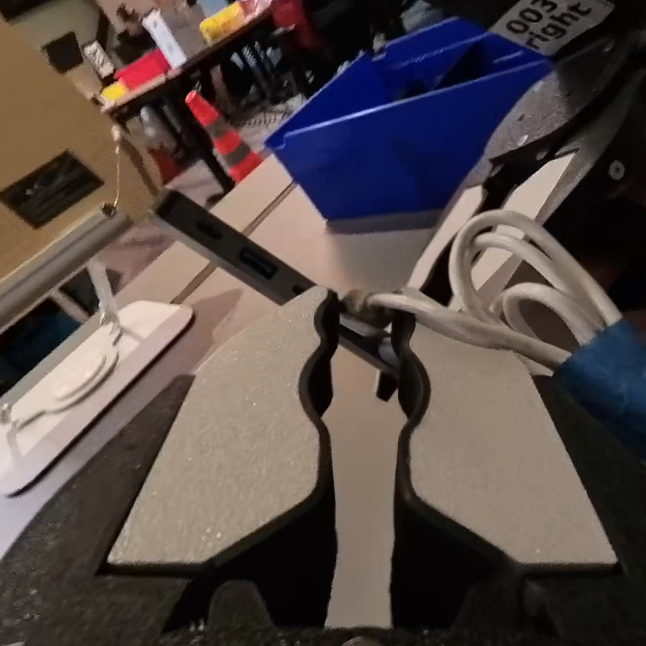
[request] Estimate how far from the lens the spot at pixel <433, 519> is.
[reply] 6.6 centimeters
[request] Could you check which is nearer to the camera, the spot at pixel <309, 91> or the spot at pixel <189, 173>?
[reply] The spot at pixel <309, 91>
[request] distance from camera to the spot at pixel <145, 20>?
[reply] 254.2 centimeters
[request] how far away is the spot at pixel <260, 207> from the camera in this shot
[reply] 67.4 centimeters
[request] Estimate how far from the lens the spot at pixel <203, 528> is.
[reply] 6.8 centimeters
